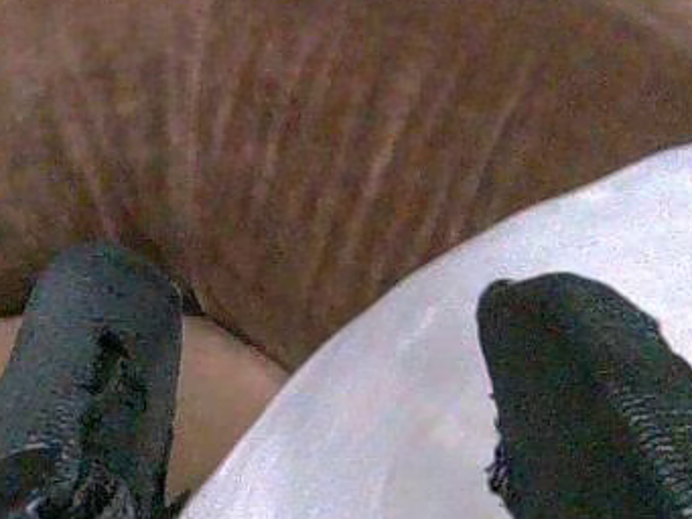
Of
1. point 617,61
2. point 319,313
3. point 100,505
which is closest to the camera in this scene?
point 100,505

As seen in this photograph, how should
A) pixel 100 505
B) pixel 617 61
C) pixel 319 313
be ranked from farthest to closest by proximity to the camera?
1. pixel 319 313
2. pixel 617 61
3. pixel 100 505

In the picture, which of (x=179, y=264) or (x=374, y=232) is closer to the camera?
(x=374, y=232)

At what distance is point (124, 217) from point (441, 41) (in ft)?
1.069

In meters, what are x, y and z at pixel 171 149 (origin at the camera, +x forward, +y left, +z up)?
(0.692, 0.152, 0.095)

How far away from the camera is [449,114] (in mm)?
559

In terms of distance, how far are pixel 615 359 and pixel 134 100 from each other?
653mm

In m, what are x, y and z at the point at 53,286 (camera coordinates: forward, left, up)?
(0.083, 0.031, -0.003)

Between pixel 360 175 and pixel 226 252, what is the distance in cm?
16.0

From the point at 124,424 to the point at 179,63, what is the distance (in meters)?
0.642

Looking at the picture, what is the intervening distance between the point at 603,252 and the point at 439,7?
345mm

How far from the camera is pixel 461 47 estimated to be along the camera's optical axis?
0.561m

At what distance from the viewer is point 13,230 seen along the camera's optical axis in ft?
2.306

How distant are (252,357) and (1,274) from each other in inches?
9.55

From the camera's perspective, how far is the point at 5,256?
713 mm

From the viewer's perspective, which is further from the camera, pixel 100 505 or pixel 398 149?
pixel 398 149

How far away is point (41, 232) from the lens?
713mm

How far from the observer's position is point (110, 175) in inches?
27.71

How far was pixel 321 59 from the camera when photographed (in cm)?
61.9

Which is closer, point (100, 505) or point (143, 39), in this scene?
point (100, 505)

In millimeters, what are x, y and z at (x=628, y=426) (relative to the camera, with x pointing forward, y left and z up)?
(72, -24, -14)

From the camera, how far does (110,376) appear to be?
70 mm

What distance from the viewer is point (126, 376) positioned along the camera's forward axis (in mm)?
72
